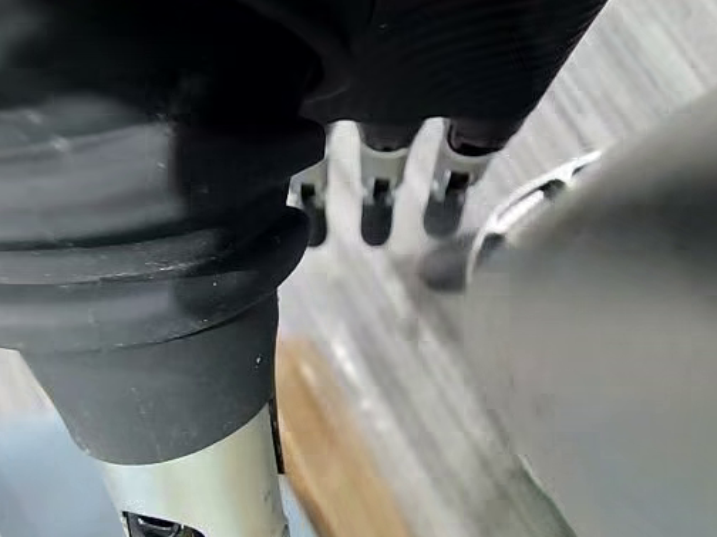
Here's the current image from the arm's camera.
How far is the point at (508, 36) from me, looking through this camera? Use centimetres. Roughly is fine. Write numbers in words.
nine centimetres
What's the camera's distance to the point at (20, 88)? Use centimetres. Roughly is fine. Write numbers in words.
four centimetres
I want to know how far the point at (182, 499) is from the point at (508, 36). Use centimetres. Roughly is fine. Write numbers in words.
eleven centimetres
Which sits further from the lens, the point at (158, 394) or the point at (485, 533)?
the point at (485, 533)
